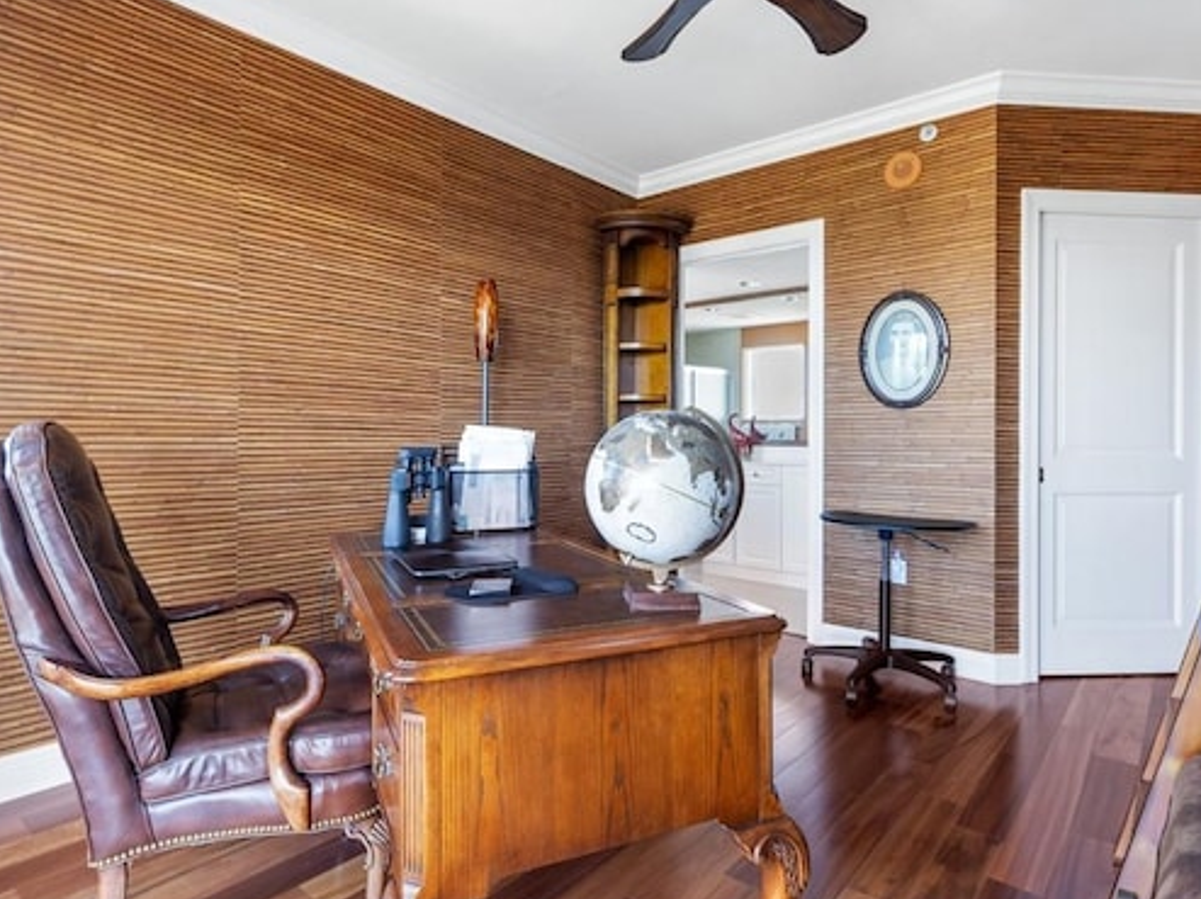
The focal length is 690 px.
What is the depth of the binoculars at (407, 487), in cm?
211.1
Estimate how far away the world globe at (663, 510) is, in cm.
129.5
